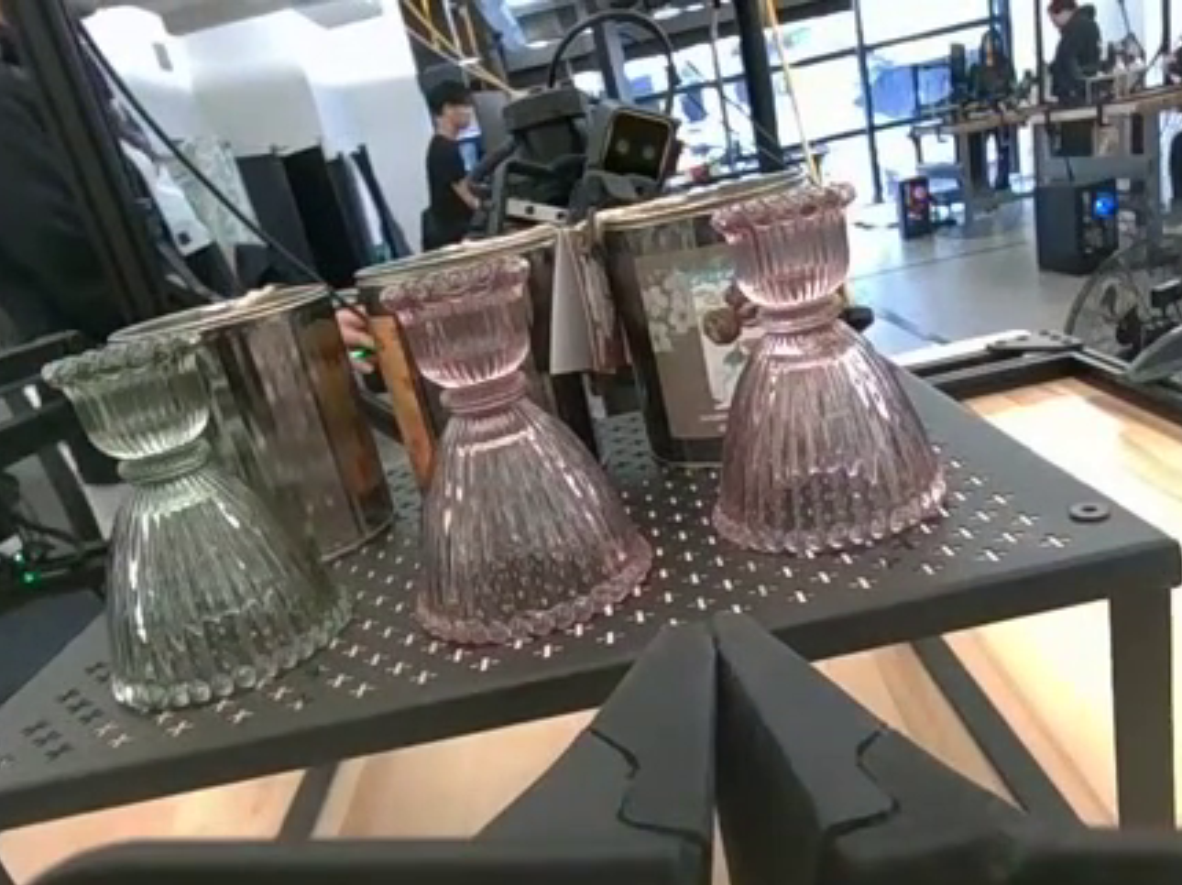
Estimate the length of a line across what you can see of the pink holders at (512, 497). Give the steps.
True size ≈ 9.7 cm
Endpoints: (453, 267), (548, 634)
Size in pixels = √((548 − 453)² + (634 − 267)²) = 379 px
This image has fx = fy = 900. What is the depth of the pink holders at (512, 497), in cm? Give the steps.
Depth = focal length × true size / size in pixels = 900 × 9.7 / 379 = 23.0 cm
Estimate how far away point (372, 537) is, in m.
0.33
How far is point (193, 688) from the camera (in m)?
0.24
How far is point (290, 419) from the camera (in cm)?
29.7
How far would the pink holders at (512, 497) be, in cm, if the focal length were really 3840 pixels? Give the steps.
Depth = focal length × true size / size in pixels = 3840 × 9.7 / 379 = 98.3 cm
